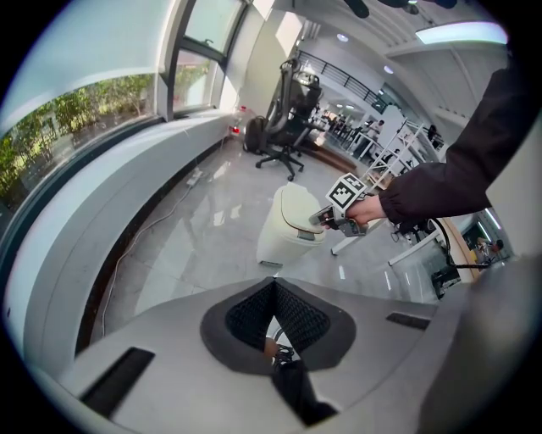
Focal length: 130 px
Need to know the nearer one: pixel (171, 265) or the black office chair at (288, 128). pixel (171, 265)
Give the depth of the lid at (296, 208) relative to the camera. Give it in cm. approximately 49.0 cm
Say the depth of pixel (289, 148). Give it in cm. approximately 135.9 cm
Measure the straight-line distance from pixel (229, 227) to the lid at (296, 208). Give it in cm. approximately 48.2 cm
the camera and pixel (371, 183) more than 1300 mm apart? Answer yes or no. yes
